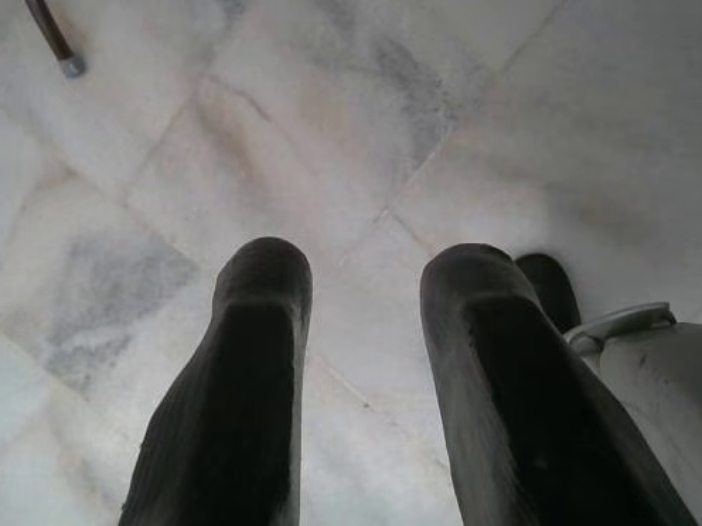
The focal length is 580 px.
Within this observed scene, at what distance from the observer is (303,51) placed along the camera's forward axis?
0.586 metres

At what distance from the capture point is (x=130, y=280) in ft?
2.097

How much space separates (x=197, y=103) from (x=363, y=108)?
7.00 inches

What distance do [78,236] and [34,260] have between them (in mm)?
65

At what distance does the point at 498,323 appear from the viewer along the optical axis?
7.2 centimetres

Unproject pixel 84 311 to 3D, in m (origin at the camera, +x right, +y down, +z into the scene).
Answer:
(-0.305, 0.056, 0.652)

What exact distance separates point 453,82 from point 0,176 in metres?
0.518

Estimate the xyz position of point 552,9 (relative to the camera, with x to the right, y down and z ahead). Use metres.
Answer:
(0.189, -0.239, 0.544)

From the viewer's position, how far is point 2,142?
64.5 centimetres

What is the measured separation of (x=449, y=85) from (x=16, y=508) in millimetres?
695

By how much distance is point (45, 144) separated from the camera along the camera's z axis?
25.05 inches

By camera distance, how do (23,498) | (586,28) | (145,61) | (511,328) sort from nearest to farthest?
(511,328)
(586,28)
(145,61)
(23,498)

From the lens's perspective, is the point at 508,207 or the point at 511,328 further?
the point at 508,207

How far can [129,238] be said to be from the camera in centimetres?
63.4

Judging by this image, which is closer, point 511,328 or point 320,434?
point 511,328

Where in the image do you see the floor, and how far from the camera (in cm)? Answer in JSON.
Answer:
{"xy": [292, 115], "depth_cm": 59.6}

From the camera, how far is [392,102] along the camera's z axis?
0.579m

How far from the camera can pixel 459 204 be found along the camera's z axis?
578 mm
